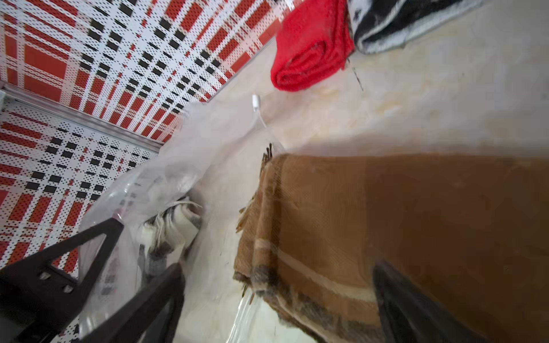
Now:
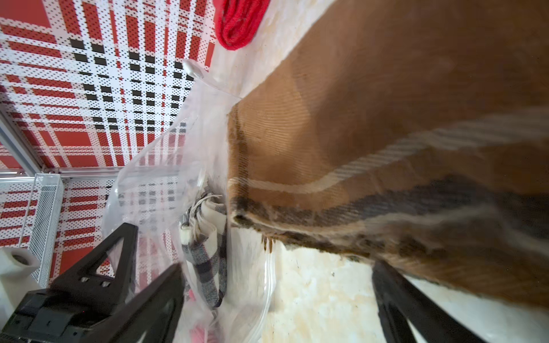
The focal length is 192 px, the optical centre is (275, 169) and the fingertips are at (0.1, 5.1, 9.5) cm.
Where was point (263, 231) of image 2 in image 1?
[279, 314]
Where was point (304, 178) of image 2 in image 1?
[333, 275]
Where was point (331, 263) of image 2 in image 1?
out of view
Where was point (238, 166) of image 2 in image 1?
[271, 228]
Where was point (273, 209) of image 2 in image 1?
[298, 298]
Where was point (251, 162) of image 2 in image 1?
[283, 228]
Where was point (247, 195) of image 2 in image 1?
[277, 269]
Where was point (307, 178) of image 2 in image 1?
[337, 277]
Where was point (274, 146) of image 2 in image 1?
[310, 224]
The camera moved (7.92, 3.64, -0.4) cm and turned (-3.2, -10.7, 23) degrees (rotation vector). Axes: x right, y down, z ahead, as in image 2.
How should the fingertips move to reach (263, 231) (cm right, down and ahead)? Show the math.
In image 1: (279, 314)
Lens distortion: small
With the camera's turn undone = (279, 314) rotated by (3.2, 10.7, -23) degrees = (369, 284)
Parallax in x = 369 - 263 = 106 px
Pixels from centre = 369 - 275 = 94 px
Depth = (focal length * move right - pixels from centre * move ahead) / parallax = (192 * 7.92 - 94 * (-0.4)) / 106 = (1520.64 - (-37.6)) / 106 = 1558.24 / 106 = 14.7 cm
Right of the camera ≈ -0.9 cm
Down from the camera ≈ 4.4 cm
Offset = (right, down, depth) - fingertips = (-0.9, 4.4, 14.7) - (0.1, 5.1, 9.5) = (-1.0, -0.7, 5.2) cm
Between the fingers? no
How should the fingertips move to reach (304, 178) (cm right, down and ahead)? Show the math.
In image 1: (333, 275)
Lens distortion: small
With the camera's turn undone = (333, 275) rotated by (3.2, 10.7, -23) degrees = (411, 231)
Parallax in x = 411 - 304 = 107 px
Pixels from centre = 411 - 275 = 136 px
Depth = (focal length * move right - pixels from centre * move ahead) / parallax = (192 * 7.92 - 136 * (-0.4)) / 107 = (1520.64 - (-54.4)) / 107 = 1575.04 / 107 = 14.7 cm
Right of the camera = (x - centre x) * depth / focal length = (304 - 275) * 14.7 / 192 = 2.2 cm
Down from the camera = (y - centre y) * depth / focal length = (178 - 169) * 14.7 / 192 = 0.7 cm
Offset = (right, down, depth) - fingertips = (2.2, 0.7, 14.7) - (0.1, 5.1, 9.5) = (2.1, -4.4, 5.2) cm
Between the fingers? no
